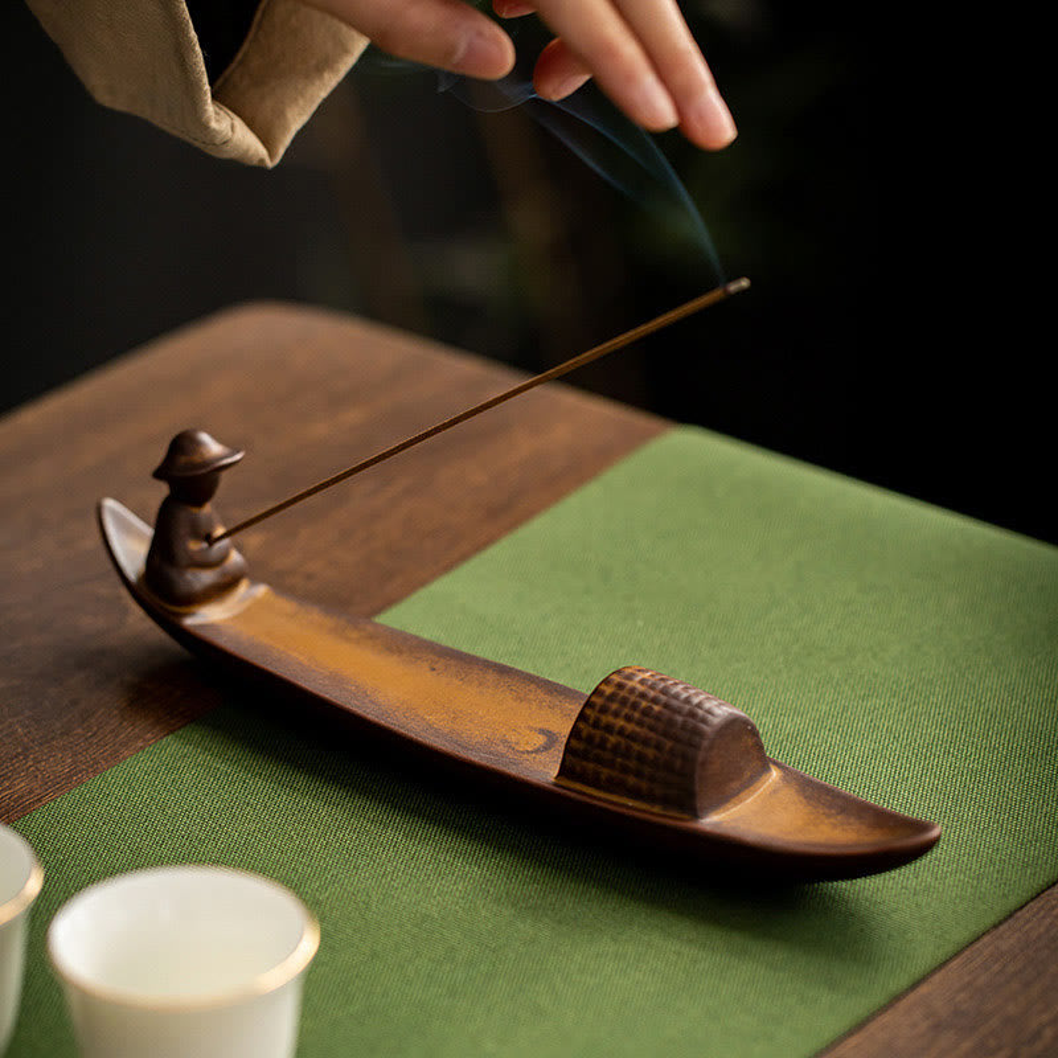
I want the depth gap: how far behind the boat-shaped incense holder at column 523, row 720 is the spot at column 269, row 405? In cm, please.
25.0 cm.
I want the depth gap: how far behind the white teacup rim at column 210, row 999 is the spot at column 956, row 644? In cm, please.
20.5 cm.
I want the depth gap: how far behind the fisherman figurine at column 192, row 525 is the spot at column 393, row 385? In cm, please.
20.4 cm.
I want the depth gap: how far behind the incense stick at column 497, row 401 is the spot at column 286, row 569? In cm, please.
12.5 cm.
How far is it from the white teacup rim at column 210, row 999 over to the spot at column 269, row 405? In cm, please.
41.5 cm.
